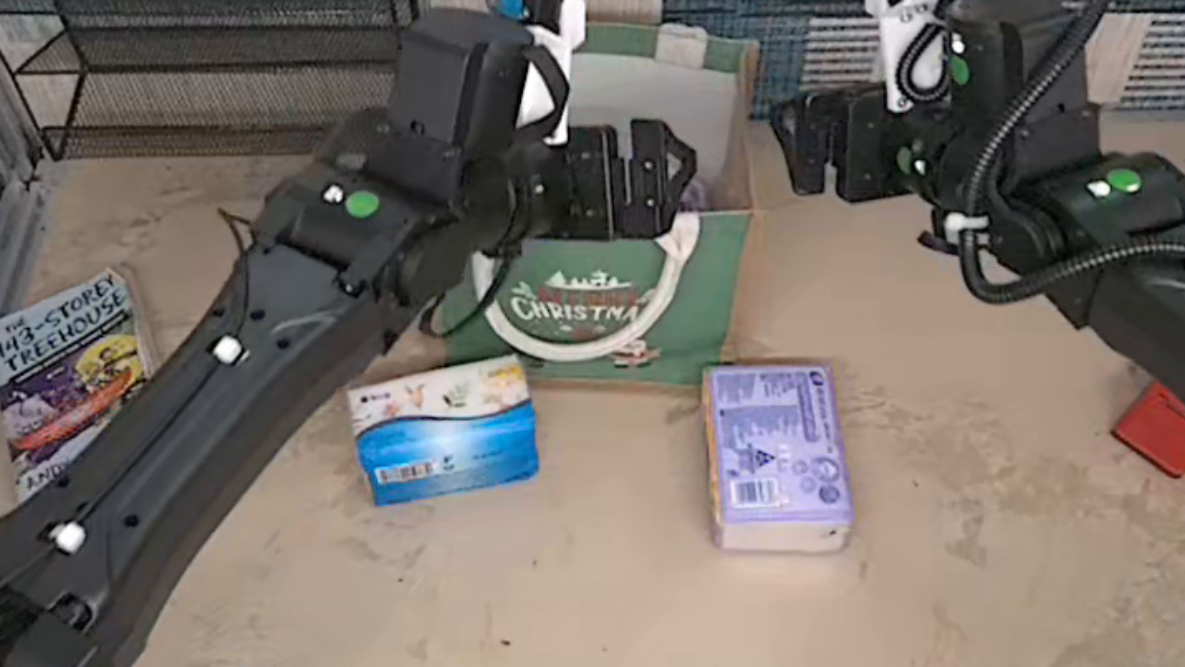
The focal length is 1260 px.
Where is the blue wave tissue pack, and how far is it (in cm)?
(454, 429), 92.2 cm
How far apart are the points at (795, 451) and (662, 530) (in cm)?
12.0
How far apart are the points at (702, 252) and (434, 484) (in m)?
0.270
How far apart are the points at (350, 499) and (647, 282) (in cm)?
29.3
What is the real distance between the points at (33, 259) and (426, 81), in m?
0.727
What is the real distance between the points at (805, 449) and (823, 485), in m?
0.032
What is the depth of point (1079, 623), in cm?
91.5
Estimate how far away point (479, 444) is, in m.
0.922
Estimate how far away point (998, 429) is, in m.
1.019
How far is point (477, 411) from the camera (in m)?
0.933
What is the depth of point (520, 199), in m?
0.663
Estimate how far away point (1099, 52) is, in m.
1.218
